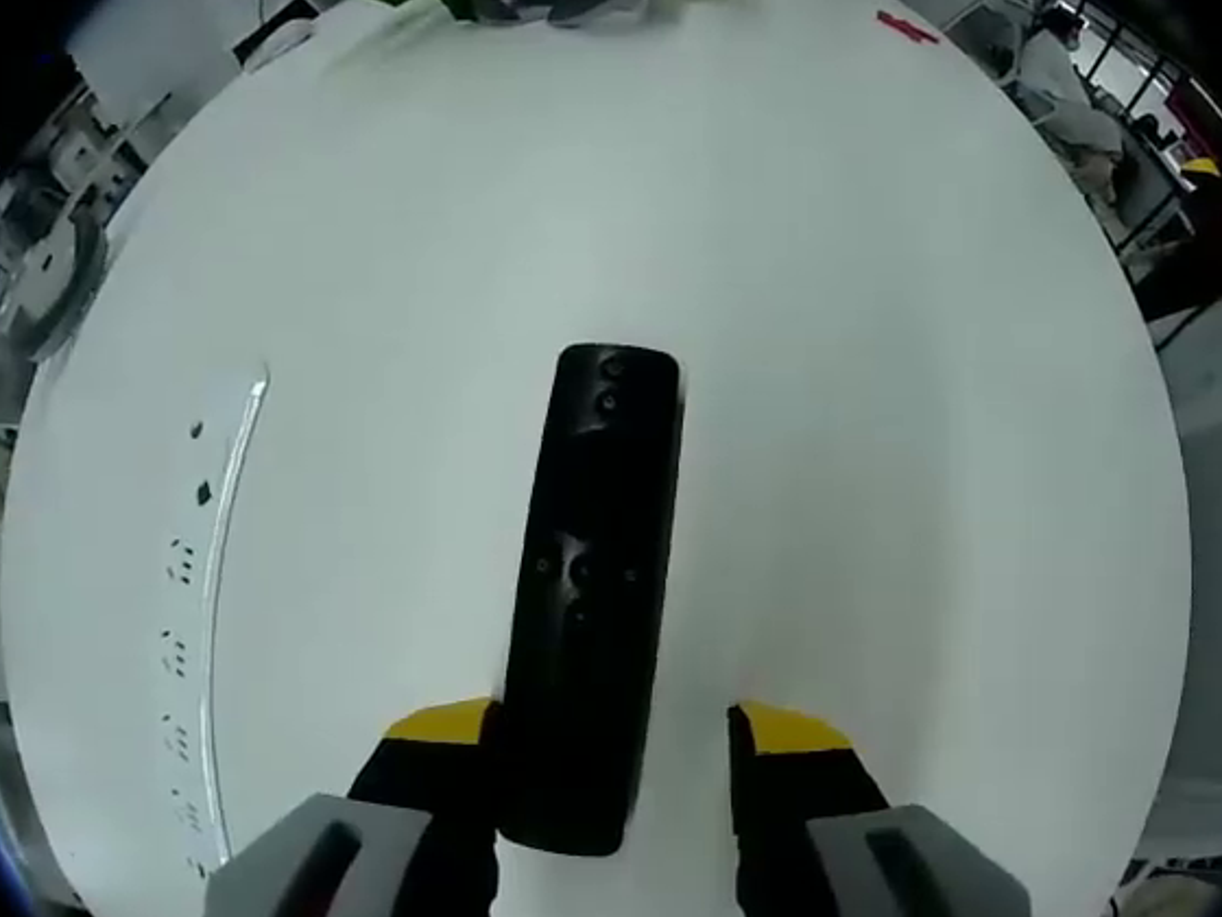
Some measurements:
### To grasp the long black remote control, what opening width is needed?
roughly 37 mm

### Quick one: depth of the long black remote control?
Around 109 mm.

